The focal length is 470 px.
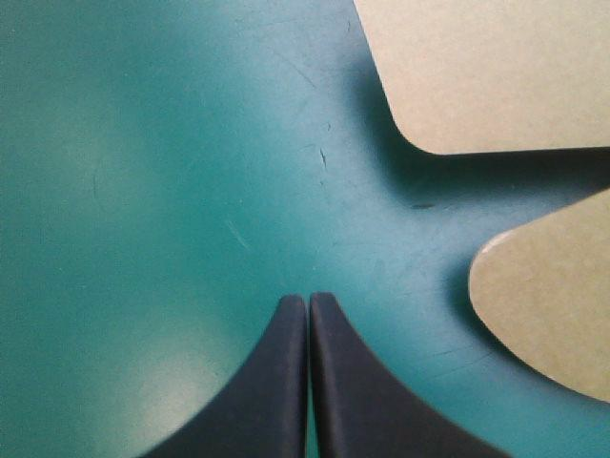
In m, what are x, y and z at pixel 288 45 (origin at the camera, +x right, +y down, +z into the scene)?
(-0.006, -0.075, 0.221)

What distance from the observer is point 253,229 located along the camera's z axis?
0.205 metres

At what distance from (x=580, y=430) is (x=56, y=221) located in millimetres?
231

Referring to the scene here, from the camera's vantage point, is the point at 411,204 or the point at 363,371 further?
the point at 411,204

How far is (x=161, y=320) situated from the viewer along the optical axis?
201mm

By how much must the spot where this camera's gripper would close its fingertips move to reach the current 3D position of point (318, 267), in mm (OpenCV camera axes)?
(6, -5, 78)

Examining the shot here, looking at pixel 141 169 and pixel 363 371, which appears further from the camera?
pixel 141 169

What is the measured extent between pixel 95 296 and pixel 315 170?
110mm

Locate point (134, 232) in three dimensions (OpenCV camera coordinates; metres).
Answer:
(-0.074, 0.012, 0.210)

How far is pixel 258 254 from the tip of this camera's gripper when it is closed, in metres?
0.085

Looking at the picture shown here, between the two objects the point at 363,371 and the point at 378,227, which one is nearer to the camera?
the point at 363,371

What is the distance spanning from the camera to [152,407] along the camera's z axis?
194mm

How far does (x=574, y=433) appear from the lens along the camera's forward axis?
177 millimetres

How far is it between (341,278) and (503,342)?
6.5 cm

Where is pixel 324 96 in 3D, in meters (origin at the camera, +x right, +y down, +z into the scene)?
(0.011, -0.049, 0.214)

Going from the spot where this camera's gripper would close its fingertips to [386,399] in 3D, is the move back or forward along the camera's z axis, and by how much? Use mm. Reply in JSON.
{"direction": "back", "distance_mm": 48}

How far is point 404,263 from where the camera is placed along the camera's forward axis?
0.640 feet

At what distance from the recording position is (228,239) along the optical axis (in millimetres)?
205

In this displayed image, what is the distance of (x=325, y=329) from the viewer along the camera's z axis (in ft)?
0.315

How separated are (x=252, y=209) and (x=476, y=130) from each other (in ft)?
0.317

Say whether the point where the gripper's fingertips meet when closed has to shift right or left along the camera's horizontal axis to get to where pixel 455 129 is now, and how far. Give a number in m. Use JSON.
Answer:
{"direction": "right", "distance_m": 0.052}

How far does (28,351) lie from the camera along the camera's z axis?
205 mm

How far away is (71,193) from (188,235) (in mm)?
59

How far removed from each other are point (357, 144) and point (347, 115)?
1.4 cm

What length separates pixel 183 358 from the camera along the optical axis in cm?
19.7
